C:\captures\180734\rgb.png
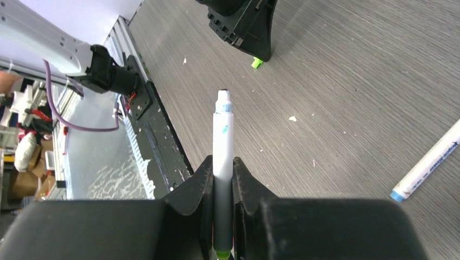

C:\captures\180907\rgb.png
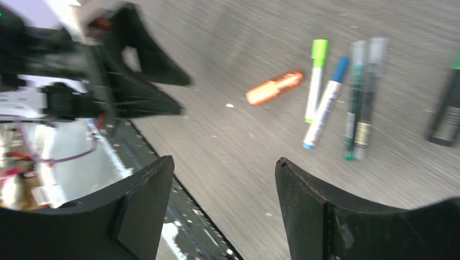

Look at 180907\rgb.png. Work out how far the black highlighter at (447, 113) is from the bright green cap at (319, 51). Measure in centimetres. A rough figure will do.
About 15 cm
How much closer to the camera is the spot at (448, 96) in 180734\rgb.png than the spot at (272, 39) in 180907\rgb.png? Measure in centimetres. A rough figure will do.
12 cm
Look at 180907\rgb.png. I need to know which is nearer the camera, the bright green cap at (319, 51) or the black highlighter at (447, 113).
The black highlighter
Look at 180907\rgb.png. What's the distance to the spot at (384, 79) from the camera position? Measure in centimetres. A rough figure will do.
About 27 cm
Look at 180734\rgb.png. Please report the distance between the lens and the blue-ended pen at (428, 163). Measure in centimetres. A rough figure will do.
About 21 cm
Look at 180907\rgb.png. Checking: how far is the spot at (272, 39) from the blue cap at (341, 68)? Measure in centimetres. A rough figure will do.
About 11 cm
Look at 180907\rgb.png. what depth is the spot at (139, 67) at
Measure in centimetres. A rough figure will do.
About 32 cm
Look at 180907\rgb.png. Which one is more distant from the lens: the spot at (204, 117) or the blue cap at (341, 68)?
The spot at (204, 117)
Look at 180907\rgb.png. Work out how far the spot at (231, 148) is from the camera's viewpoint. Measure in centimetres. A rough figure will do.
About 40 cm
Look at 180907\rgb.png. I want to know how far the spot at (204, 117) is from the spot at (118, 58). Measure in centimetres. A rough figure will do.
About 21 cm
